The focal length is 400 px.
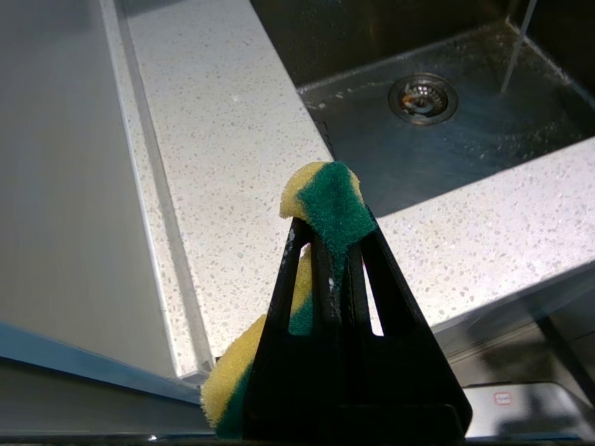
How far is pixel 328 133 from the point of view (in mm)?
654

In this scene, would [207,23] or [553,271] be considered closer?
[553,271]

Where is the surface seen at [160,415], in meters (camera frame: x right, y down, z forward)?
(-0.099, 0.140, 0.289)

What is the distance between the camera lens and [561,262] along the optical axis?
30.2cm

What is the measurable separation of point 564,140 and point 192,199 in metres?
0.578

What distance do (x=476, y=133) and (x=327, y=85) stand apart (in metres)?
0.257

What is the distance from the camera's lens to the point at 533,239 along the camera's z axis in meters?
0.312

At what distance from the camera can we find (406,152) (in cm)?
62.2

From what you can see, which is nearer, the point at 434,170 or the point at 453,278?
the point at 453,278

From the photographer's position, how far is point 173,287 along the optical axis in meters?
0.297

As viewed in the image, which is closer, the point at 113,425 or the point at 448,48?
the point at 113,425

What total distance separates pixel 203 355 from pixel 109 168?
14.9 cm

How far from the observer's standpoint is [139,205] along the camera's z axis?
1.053 ft

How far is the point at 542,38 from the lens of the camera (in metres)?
0.701

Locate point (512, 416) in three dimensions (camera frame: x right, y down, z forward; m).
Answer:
(0.435, 0.393, 0.810)

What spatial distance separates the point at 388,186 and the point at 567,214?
0.946 ft

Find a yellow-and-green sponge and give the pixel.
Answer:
[326,201]

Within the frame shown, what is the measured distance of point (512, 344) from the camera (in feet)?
3.423
